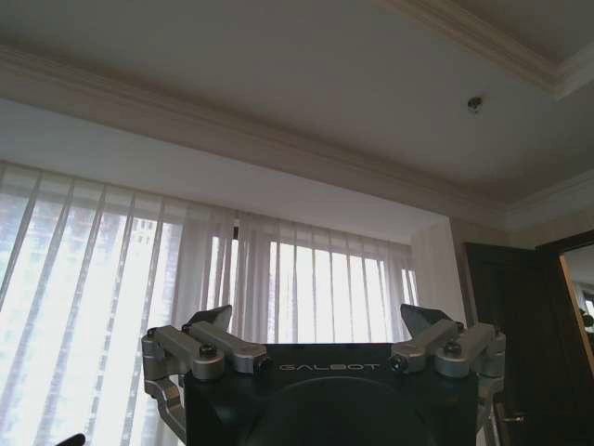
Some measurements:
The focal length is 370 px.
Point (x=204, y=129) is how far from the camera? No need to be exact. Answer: about 77 in
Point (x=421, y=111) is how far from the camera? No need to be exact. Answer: about 77 in
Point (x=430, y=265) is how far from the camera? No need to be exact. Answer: about 109 in
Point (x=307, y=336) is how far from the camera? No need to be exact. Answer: about 108 in
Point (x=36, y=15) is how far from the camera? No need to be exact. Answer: about 58 in
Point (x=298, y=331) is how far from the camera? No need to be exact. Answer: about 111 in
